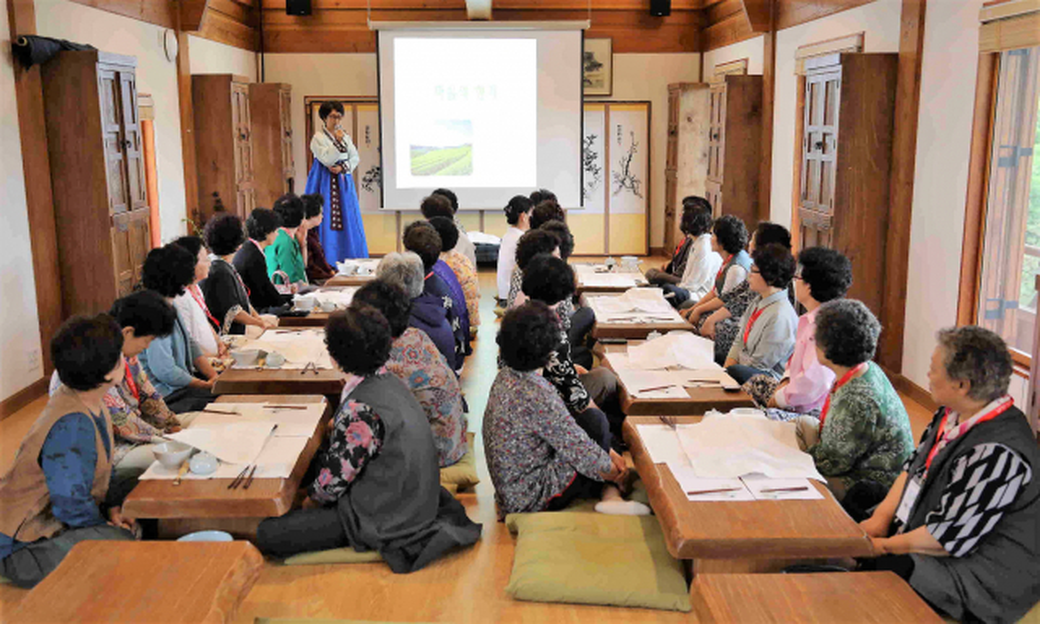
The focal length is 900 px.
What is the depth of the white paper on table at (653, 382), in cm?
322.9
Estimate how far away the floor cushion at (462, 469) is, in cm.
350.0
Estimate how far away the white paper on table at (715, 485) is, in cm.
237.9
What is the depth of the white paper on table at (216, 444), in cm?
267.0
